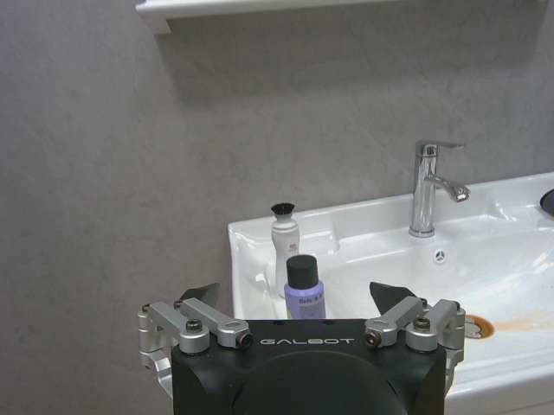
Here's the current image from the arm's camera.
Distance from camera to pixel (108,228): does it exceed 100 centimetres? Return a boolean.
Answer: False
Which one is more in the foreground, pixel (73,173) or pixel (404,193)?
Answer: Between pixel (73,173) and pixel (404,193), the lens is nearest to pixel (73,173).
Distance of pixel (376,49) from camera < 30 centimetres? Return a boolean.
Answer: False
